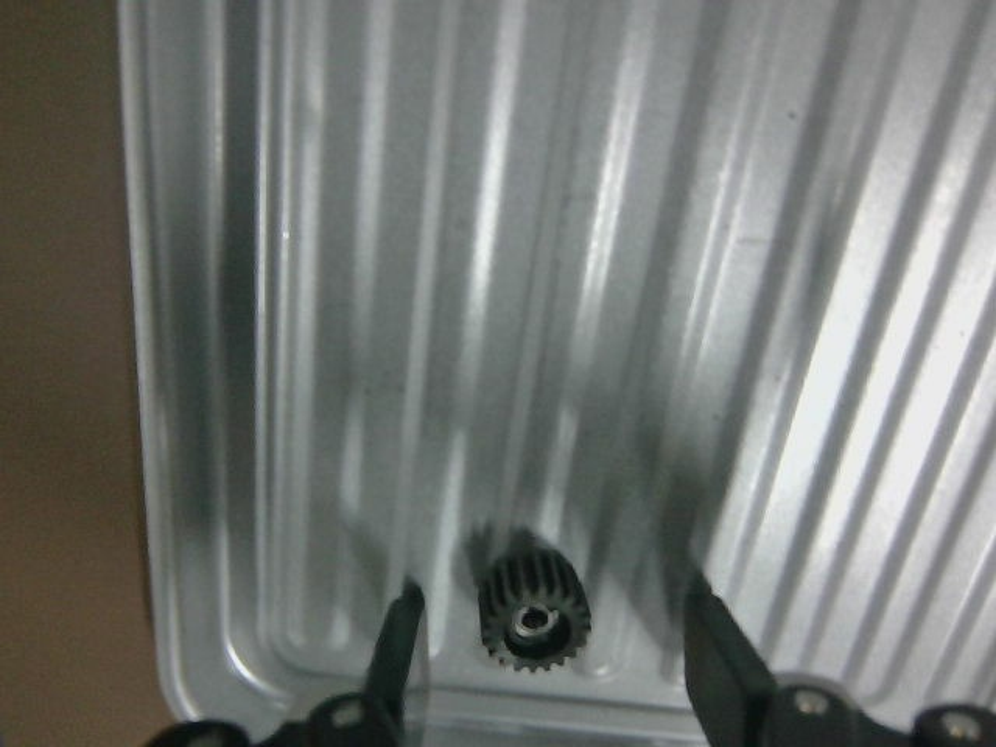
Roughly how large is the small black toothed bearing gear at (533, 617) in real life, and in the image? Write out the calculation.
Physical size ~ 2.4 cm
Edge pixels: (517, 552), (547, 670)
Size in the image = sqrt((547 - 517)**2 + (670 - 552)**2) = 122 px
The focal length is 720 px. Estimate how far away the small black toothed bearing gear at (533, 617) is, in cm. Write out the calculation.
Depth = focal length * physical size / size in the image = 720 * 2.4 / 122 = 14.2 cm
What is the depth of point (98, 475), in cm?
14.4
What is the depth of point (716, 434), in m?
0.139
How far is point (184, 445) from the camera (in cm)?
13.8
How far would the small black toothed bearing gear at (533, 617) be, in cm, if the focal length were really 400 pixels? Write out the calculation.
Depth = focal length * physical size / size in the image = 400 * 2.4 / 122 = 7.9 cm
